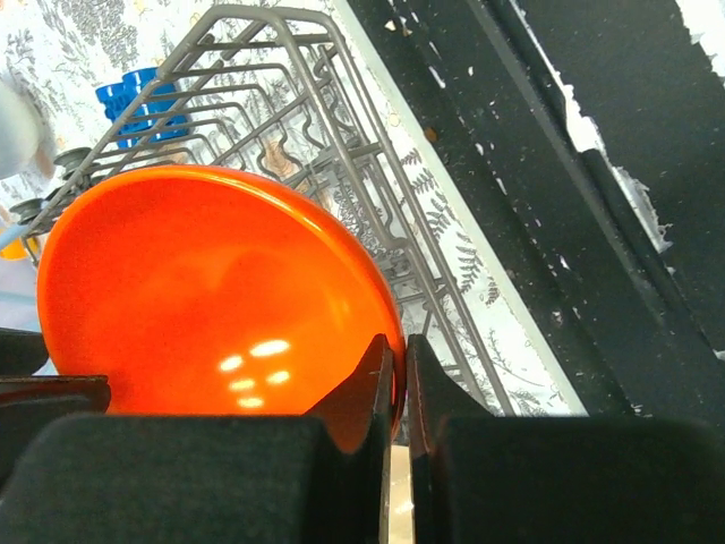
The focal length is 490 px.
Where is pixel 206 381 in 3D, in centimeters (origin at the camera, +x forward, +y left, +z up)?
(18.5, 5.7, -4.0)

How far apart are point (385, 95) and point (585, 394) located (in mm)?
231

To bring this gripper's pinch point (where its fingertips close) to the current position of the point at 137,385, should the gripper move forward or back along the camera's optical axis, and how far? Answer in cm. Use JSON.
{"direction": "forward", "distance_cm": 2.7}

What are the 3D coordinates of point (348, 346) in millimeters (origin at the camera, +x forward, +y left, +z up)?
(165, 4, -25)

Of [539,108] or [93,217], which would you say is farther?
[539,108]

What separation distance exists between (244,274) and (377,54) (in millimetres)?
193

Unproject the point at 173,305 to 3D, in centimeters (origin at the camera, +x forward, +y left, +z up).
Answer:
(17.7, 6.5, -1.2)

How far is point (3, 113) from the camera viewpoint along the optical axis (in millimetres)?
541

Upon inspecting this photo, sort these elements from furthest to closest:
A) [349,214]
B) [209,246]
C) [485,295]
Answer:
[349,214], [485,295], [209,246]

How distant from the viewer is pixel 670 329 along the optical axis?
25.3 cm

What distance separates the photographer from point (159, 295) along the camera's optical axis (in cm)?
17.4

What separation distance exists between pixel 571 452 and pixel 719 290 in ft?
0.853

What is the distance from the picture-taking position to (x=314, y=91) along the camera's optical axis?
0.223 m

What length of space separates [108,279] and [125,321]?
1.7 centimetres

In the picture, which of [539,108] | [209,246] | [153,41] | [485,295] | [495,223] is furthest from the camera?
[153,41]

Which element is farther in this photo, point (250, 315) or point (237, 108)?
point (237, 108)

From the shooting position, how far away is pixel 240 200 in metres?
0.148

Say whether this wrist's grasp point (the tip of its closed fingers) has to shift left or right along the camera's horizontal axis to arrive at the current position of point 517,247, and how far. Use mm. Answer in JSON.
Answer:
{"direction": "right", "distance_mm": 83}

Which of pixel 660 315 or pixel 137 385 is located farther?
pixel 660 315

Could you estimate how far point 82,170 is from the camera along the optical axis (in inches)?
14.97

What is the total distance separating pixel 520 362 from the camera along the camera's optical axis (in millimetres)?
324

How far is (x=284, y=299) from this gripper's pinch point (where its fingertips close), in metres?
0.048

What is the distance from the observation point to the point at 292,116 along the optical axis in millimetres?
362

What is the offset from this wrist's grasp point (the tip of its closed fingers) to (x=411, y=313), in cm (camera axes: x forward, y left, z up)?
(21.6, -2.5, -1.1)

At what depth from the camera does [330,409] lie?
0.283ft

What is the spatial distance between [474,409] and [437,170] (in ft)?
0.790
